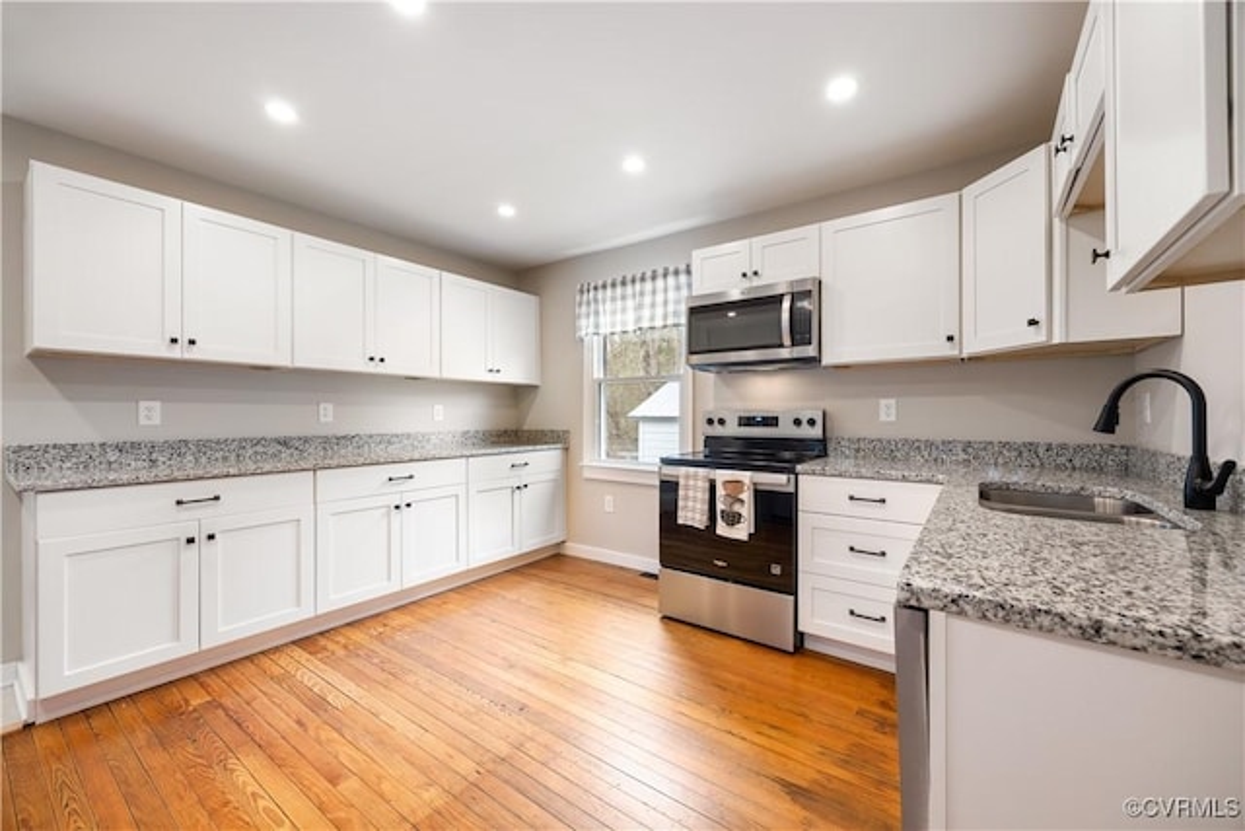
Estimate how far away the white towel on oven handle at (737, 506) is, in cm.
261.3
